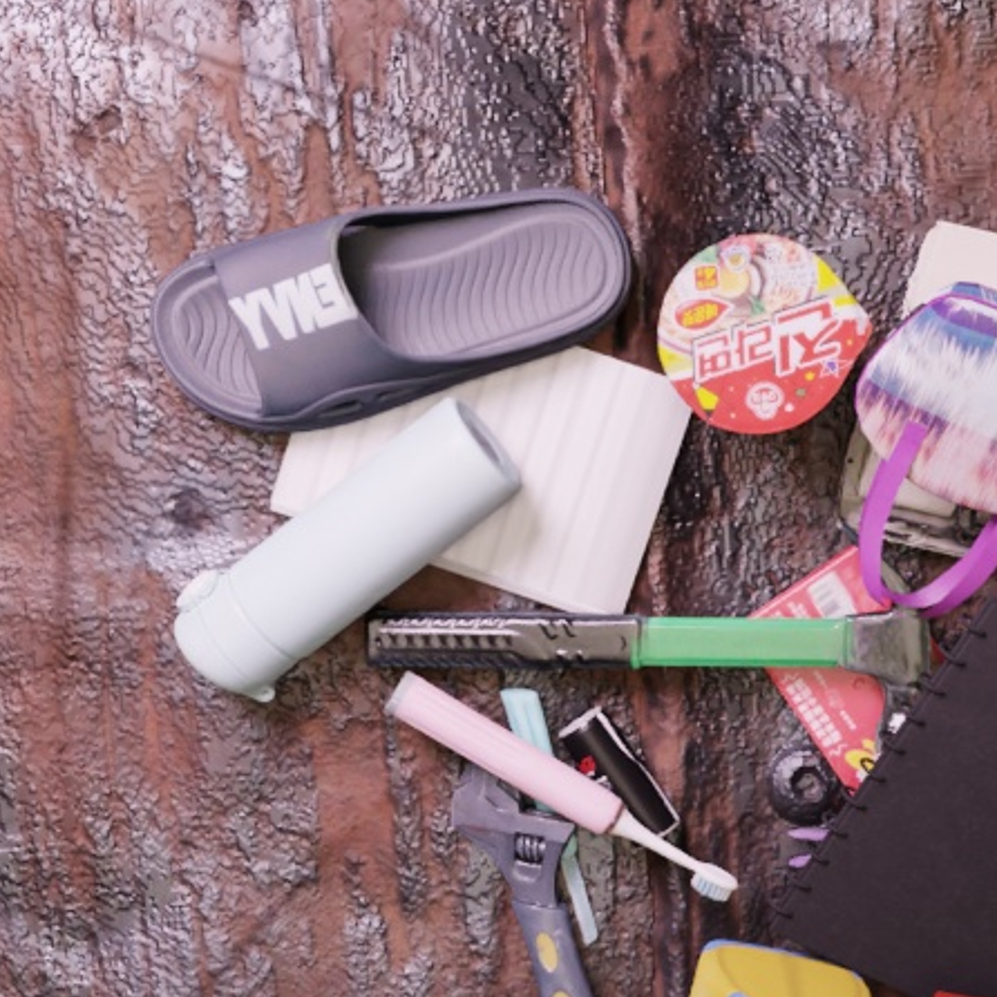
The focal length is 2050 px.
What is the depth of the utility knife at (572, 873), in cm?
119.2
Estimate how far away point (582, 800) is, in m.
1.14
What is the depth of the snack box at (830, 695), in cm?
117.4
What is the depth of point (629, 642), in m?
1.14
